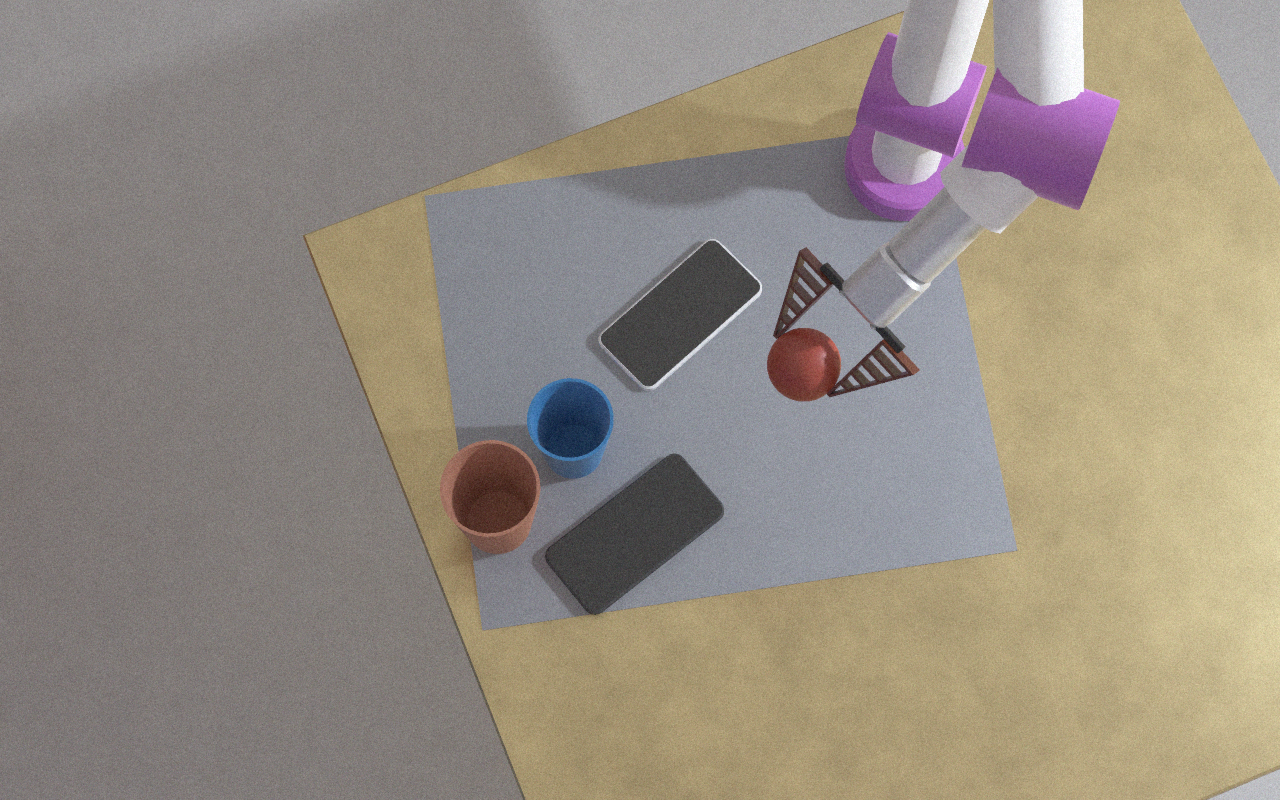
Input: Camera-to-pixel 255,713 range?
Output: It's 2.76 m away.
Input: Which object lies further away from the lens, the ball at 804,364 or the phone at 634,534?
Output: That would be the phone.
Input: The cup at 491,494 is how far from the camera?
Output: Somewhere near 2.06 m.
Input: Farther one, pixel 294,470 or pixel 485,522?
Output: Looks like pixel 294,470.
Input: Find the real distance, not the image one, between the phone at 634,534 and the ball at 804,364.
Output: Roughly 0.35 m.
Input: From this vantage point, how far off is pixel 555,459?
Output: Its depth is about 1.99 m.
Input: please estimate depth for pixel 764,375
Output: Somewhere near 2.10 m.
Input: Could you estimate how far pixel 500,442 is from the camera?
Output: 1.97 m.
